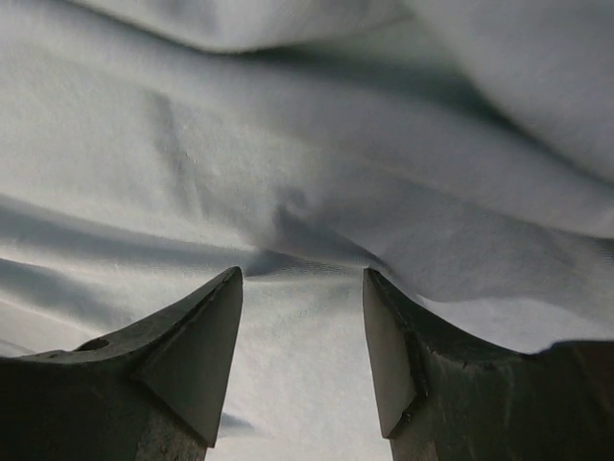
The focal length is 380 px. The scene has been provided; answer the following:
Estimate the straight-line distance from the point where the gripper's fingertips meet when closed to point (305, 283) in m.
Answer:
0.008

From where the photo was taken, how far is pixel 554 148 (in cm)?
8.8

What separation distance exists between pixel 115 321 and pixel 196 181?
0.409ft

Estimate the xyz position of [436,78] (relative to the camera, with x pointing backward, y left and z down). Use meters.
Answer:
(-0.095, -0.031, -0.038)

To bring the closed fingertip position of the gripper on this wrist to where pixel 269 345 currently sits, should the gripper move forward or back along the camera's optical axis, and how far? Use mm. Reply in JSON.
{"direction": "forward", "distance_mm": 41}

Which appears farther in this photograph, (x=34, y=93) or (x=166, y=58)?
(x=34, y=93)

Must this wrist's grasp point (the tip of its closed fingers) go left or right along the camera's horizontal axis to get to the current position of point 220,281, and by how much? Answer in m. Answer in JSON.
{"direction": "left", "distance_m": 0.026}

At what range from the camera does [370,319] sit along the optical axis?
124 millimetres

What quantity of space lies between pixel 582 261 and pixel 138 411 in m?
0.127

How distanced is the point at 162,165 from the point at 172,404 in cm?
9.0

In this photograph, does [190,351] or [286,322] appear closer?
[190,351]

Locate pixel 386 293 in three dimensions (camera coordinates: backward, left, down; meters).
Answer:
(-0.111, -0.021, 0.019)

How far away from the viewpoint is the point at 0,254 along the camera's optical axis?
19.0 centimetres

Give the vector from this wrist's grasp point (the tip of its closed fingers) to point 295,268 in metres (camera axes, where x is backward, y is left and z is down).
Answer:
(-0.003, 0.002, -0.002)

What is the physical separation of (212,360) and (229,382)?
0.428 ft

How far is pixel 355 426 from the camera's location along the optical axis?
0.700ft

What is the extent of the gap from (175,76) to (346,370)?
148 mm

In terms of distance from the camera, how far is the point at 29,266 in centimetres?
21.5

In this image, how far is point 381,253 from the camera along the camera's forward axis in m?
0.136

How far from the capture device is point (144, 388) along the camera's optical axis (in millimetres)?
65

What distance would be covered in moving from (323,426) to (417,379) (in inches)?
7.16

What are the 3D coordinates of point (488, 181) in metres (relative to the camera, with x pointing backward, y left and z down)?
(-0.096, -0.045, -0.012)

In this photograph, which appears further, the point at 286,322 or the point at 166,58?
the point at 286,322

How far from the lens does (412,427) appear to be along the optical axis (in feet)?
0.239

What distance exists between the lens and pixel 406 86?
3.83 inches

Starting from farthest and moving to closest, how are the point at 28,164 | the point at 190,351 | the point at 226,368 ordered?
the point at 28,164
the point at 226,368
the point at 190,351

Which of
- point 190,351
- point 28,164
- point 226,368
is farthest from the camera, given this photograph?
point 28,164
